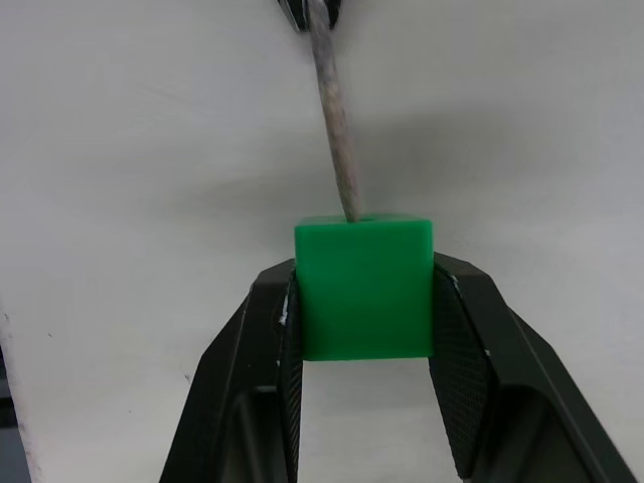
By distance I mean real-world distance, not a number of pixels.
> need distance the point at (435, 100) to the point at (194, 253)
0.073 metres.
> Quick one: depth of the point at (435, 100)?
0.098 metres.
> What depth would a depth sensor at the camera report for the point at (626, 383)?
0.104 metres.
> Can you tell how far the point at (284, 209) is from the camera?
0.102 metres.
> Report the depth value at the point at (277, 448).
0.063 metres.
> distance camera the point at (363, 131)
0.098 metres.
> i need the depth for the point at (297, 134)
0.100 metres.
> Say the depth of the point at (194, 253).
0.105 metres.
